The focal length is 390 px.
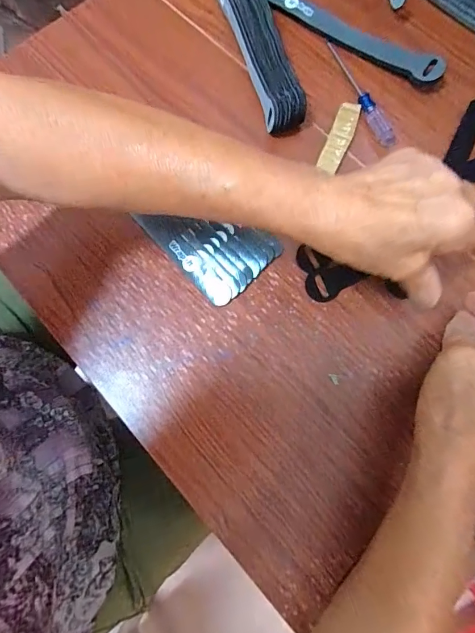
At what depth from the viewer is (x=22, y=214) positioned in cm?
32.7

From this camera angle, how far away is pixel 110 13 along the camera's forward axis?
14.27 inches

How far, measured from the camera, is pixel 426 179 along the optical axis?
217 millimetres

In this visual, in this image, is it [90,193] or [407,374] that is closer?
[90,193]

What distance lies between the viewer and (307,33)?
360mm

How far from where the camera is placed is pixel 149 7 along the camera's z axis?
35.4cm

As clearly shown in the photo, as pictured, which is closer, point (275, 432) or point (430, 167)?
point (430, 167)

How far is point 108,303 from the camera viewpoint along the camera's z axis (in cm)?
31.4

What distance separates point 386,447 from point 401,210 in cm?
16.9

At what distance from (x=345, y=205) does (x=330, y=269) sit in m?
0.101

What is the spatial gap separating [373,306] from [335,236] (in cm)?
11.4

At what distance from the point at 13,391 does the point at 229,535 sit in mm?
200

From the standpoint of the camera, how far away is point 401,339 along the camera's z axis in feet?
1.009

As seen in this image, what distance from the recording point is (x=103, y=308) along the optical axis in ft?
1.027

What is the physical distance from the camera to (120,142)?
0.198 metres

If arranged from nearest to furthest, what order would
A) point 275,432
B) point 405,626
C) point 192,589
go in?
point 405,626 < point 275,432 < point 192,589

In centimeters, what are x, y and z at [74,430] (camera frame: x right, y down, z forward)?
(-13.4, 9.2, 32.9)

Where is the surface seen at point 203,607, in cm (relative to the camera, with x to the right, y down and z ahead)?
(-6.0, 49.9, 72.0)

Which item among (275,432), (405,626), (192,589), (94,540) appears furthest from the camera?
(192,589)

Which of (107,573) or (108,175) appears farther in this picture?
(107,573)

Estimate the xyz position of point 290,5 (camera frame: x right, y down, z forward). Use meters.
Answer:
(0.052, -0.306, 0.361)

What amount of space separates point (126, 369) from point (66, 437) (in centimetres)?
8.1

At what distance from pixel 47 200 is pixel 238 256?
148mm
